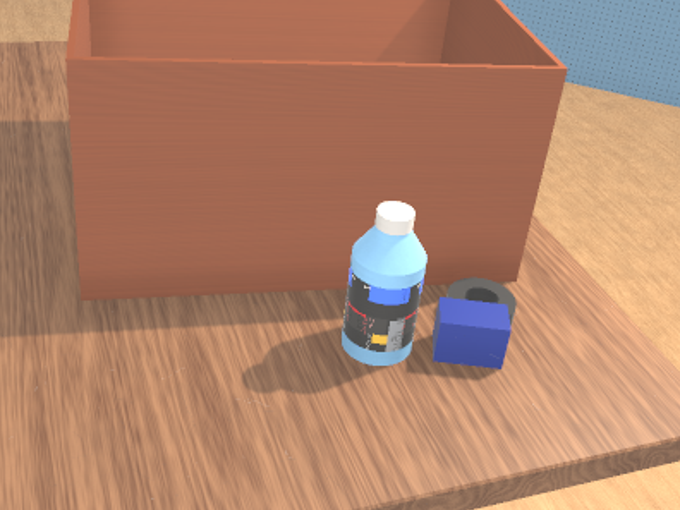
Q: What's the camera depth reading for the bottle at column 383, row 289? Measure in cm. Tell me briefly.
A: Roughly 71.7 centimetres from the viewpoint.
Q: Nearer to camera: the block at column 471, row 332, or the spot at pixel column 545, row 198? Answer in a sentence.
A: The block at column 471, row 332 is nearer the lens.
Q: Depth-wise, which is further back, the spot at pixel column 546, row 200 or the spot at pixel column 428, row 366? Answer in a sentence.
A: The farther one is the spot at pixel column 546, row 200.
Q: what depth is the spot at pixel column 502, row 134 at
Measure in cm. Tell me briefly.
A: Depth: 78.3 centimetres.
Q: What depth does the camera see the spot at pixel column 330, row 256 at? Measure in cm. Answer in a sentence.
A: The camera is 82.1 centimetres from the spot at pixel column 330, row 256.
